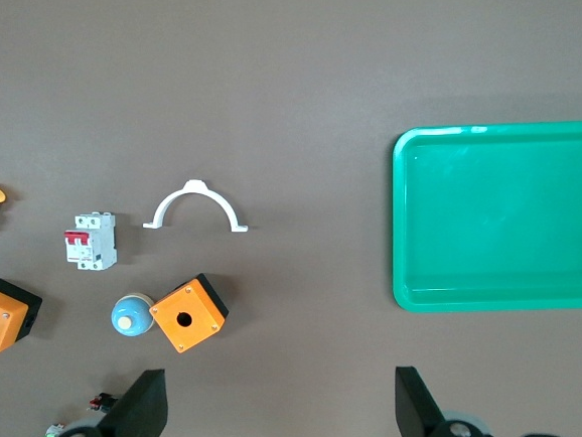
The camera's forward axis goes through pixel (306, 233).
The camera defines the axes x right, y down, z forward. What's the position of the breaker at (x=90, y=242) relative to it in inches?
(-11.5, 0.5, 20.7)
